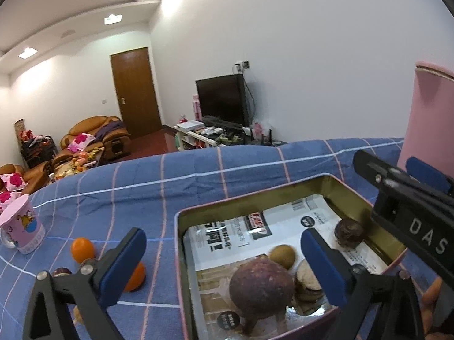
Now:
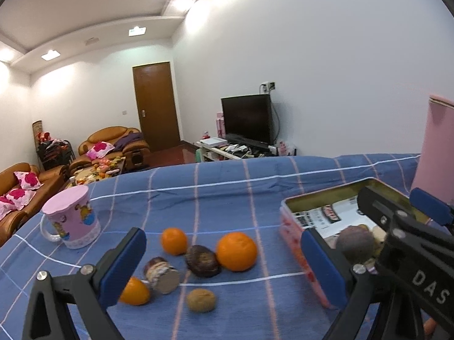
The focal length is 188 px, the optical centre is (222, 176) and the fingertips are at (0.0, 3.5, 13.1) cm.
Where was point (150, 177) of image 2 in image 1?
[79, 180]
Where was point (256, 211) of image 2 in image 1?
[167, 218]
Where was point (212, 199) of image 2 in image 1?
[128, 203]
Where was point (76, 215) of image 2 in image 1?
[18, 224]
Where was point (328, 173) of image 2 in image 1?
[265, 168]
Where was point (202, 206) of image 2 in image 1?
[118, 211]
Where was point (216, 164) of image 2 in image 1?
[134, 163]
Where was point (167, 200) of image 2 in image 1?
[91, 204]
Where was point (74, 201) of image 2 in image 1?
[14, 213]
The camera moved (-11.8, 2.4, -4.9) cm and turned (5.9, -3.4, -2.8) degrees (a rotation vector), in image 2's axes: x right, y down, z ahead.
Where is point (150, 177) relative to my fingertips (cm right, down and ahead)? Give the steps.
Same point in image 1: (79, 180)
Lens distortion: too large to triangulate
Depth ≈ 34.6 cm
Right of the camera ≈ -14.1 cm
Down from the camera ≈ 0.2 cm
From the fingertips = (right, down, depth) - fingertips = (-14.1, 0.2, 34.6) - (0.0, 3.5, 13.1) = (-14.1, -3.3, 21.5) cm
Between the fingers? no
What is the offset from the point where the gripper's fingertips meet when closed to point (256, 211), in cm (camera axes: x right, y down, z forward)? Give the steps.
Same point in image 1: (167, 218)
Lens distortion: small
With the camera's turn undone = (167, 218) rotated by (-5.9, 3.4, 2.8) degrees = (175, 235)
Shift in x = 175 - 256 = -81 px
Pixels from centre = 175 - 222 = -47 px
Depth = (focal length · move right - pixels from centre · move ahead) / shift = (188 · (-11.8) - (-47) · (-4.9)) / (-81) = (-2218.4 - 230.3) / (-81) = -2448.7 / (-81) = 30.2 cm
Right of the camera ≈ 5.5 cm
Down from the camera ≈ 5.8 cm
From the fingertips = (right, down, depth) - fingertips = (5.5, 5.8, 30.2) - (0.0, 3.5, 13.1) = (5.5, 2.3, 17.1) cm
Between the fingers? no
